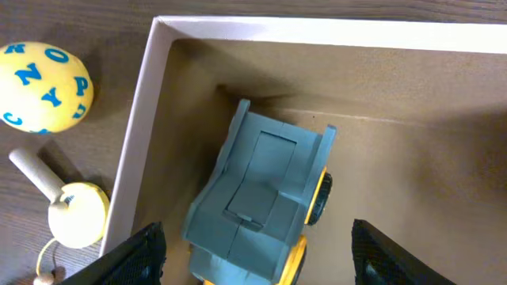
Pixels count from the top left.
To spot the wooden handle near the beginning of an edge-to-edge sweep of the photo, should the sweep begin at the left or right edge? left
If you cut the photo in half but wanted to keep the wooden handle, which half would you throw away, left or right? right
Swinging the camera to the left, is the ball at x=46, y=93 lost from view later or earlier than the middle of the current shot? later
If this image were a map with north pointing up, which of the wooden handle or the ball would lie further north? the ball
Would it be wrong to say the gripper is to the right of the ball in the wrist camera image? no
